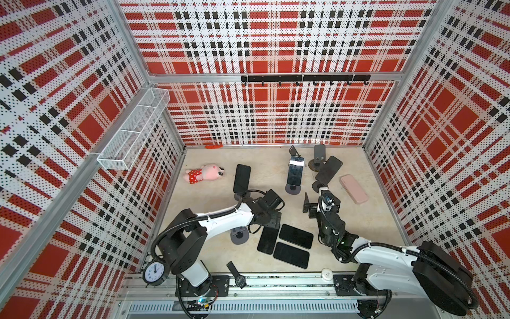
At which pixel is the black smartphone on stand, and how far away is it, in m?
(298, 257), 0.819 m
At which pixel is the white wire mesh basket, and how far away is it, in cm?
(120, 152), 69.3 cm
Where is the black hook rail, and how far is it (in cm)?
(314, 78), 89.5 cm
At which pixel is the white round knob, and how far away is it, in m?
(327, 274), 0.766 m
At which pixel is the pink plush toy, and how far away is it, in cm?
(209, 172), 100.1 cm
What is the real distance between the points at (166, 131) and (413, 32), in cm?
125.1
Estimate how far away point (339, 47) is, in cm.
83.1
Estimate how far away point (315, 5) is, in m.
0.715
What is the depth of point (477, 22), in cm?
61.5
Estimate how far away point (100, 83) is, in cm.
66.6
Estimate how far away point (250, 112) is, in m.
1.105
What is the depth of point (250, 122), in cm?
115.4
